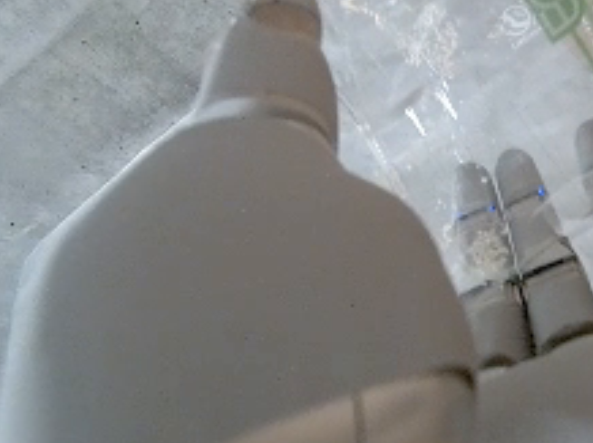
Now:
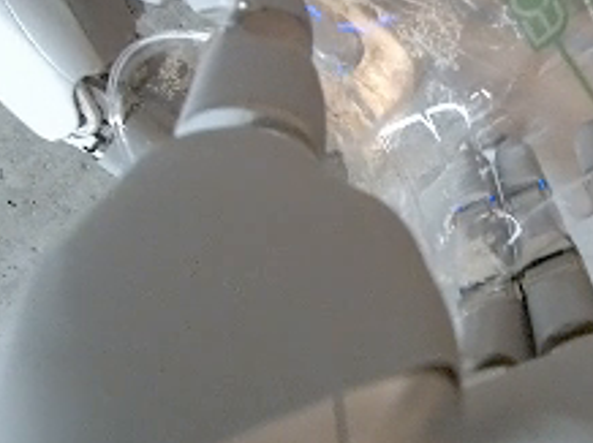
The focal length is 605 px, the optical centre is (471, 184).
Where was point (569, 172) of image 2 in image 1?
moved
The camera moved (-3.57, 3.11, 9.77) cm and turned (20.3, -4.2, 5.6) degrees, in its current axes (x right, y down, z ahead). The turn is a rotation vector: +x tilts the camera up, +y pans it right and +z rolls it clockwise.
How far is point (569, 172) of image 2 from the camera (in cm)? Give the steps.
Same point in image 1: it moved, so can't triangulate
Depth ≈ 12.7 cm
